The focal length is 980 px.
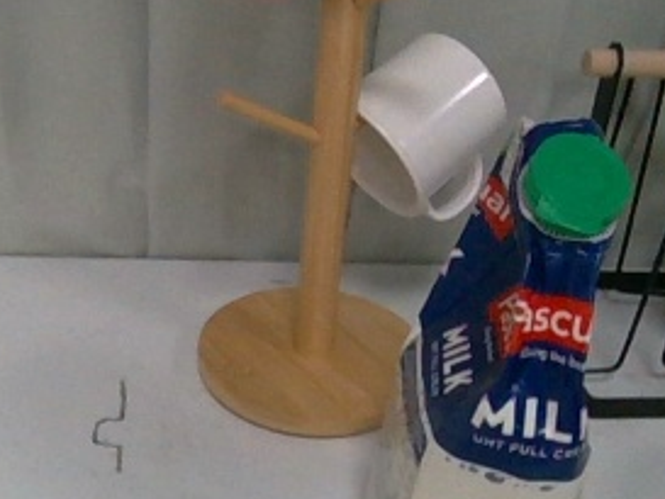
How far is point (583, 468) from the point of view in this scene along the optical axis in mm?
328

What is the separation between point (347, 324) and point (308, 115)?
122mm

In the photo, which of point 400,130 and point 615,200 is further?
point 400,130

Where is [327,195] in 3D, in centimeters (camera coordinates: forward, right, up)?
(48.0, -0.3, 2.6)

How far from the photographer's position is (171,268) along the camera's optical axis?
2.047 feet

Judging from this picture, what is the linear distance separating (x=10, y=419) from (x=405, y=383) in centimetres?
21.7

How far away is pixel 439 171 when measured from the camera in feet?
1.609

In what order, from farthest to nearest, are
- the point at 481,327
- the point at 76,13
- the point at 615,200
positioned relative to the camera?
1. the point at 76,13
2. the point at 481,327
3. the point at 615,200

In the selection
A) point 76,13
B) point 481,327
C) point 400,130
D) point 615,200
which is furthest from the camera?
point 76,13

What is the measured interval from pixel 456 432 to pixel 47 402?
258 mm

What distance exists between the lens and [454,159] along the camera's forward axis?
49.4 cm

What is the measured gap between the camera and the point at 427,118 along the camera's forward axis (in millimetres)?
477

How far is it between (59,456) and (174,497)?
0.208ft

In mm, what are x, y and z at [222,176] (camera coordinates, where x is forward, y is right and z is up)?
(584, -66, 44)

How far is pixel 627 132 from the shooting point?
581 mm

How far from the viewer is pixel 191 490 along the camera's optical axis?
45.5cm

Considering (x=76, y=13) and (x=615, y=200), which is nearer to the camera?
(x=615, y=200)

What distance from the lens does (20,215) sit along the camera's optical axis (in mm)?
590

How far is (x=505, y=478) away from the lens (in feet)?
1.062

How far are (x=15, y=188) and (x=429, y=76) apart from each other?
259 millimetres

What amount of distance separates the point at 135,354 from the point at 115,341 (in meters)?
0.016

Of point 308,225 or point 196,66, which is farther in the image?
point 196,66

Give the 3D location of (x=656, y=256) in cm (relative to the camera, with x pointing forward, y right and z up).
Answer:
(64.2, 20.0, -0.5)
